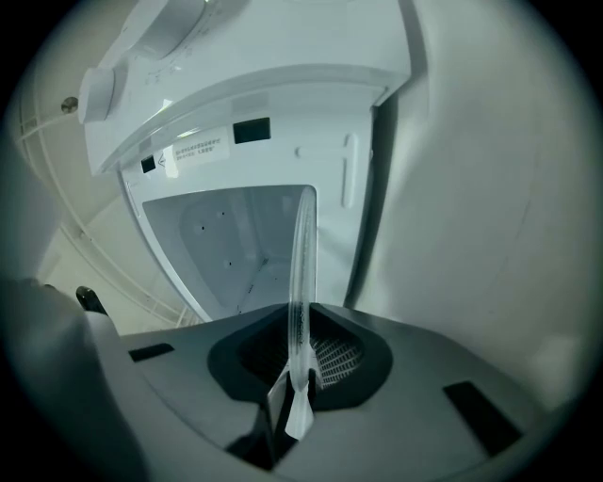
[request] Tell me the distance from the viewpoint to pixel x=395, y=128.
1. 0.119 metres
2. 0.213 metres
3. 0.066 metres
4. 0.383 metres
[reply] 3. 0.066 metres
[request] How far is pixel x=189, y=285 from me, looking through this camera?
1. 0.322 metres
2. 0.083 metres
3. 0.164 metres
[reply] 3. 0.164 metres
[request] From pixel x=189, y=285, how far is pixel x=217, y=269?
1. 0.087 metres
2. 0.128 metres
3. 0.189 metres
4. 0.059 metres
[reply] 1. 0.087 metres
